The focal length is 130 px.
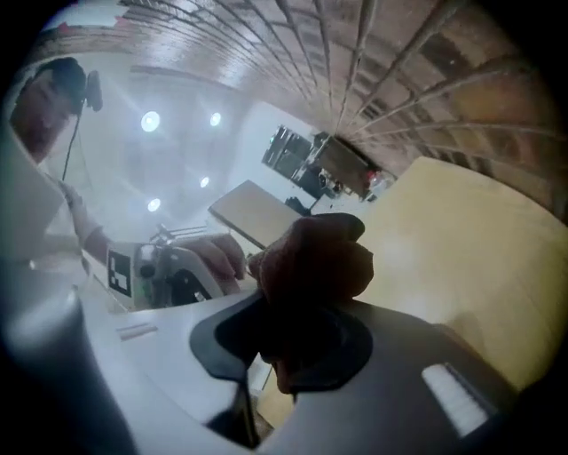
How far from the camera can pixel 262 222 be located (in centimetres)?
185.6

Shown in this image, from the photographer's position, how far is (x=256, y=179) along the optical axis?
5.94m

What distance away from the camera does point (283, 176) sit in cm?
556.0

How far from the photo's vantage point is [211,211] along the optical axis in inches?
64.50

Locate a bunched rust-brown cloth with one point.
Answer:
(314, 258)

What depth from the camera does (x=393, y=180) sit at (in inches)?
40.95

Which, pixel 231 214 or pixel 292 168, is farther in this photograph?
pixel 292 168

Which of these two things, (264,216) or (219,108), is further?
(219,108)

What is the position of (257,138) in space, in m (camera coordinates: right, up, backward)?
(-1.077, 3.401, -4.911)

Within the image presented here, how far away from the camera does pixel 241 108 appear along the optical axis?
4.22m

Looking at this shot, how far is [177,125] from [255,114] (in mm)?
2901

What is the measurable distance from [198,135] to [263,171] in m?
3.10

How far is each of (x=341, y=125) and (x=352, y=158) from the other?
800mm

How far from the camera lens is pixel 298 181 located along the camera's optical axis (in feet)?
18.07

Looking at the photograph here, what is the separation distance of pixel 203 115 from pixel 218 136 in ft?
3.80

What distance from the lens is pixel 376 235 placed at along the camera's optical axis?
0.31 metres

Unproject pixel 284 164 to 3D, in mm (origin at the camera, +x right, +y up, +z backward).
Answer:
(8, 2346, -5298)
